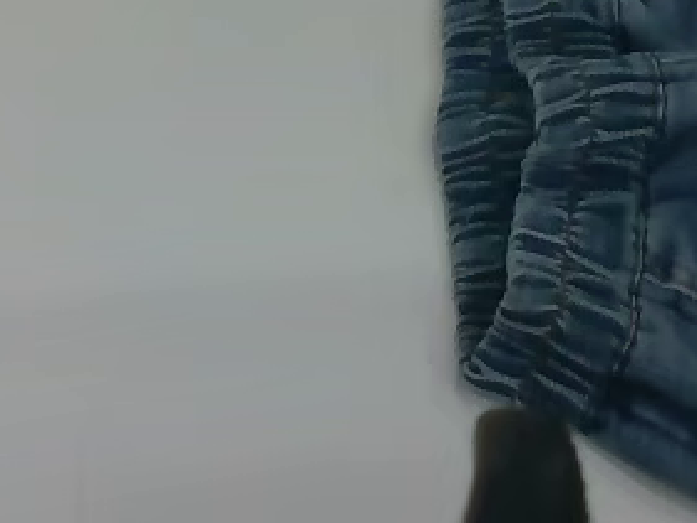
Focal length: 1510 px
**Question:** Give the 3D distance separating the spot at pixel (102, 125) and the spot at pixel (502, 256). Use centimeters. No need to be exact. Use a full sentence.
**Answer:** The actual distance between the spot at pixel (102, 125) and the spot at pixel (502, 256) is close to 15 centimeters.

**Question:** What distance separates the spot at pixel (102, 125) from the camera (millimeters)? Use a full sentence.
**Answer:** The z-distance from the camera to the spot at pixel (102, 125) is 548 millimeters.

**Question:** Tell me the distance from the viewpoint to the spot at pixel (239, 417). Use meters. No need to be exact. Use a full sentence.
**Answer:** The distance from the camera to the spot at pixel (239, 417) is 0.49 meters.

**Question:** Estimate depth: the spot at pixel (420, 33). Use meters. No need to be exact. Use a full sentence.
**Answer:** The spot at pixel (420, 33) lies at roughly 0.57 meters from the camera.

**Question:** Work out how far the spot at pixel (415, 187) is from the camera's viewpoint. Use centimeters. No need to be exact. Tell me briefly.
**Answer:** The spot at pixel (415, 187) sits 54 centimeters from the camera.

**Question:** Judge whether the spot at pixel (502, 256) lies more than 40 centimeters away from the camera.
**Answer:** yes

